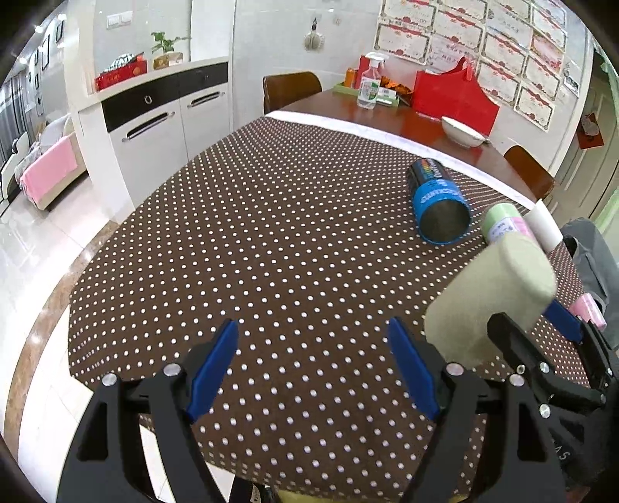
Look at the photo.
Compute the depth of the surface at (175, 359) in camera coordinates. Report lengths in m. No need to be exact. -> Around 0.15m
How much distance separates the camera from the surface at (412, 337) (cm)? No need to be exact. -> Around 9cm
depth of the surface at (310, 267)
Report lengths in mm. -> Around 219mm
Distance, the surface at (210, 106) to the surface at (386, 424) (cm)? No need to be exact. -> Around 155cm
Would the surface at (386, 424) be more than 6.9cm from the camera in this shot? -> Yes
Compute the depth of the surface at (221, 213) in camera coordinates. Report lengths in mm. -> Around 255mm
